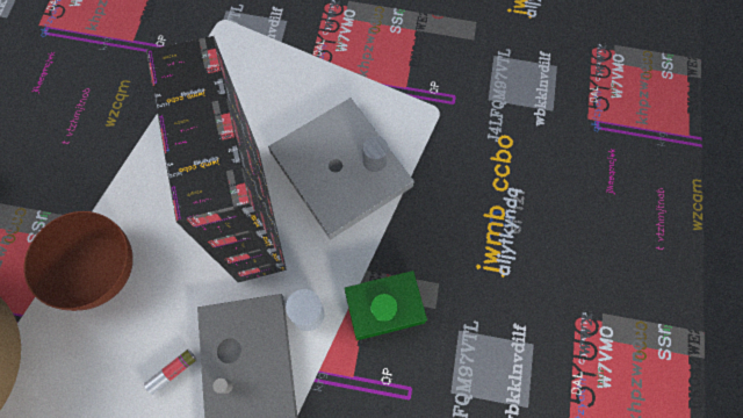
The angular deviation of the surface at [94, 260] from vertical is 90 degrees.
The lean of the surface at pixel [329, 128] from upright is 90 degrees.
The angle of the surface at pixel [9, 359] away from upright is 13 degrees.
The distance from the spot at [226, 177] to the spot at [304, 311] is 7.0 in.
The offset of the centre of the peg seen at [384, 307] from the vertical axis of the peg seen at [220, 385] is 6.5 in.
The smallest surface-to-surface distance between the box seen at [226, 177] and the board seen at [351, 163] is 0.4 in.
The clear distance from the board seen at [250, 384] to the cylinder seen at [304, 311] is 0.2 in.
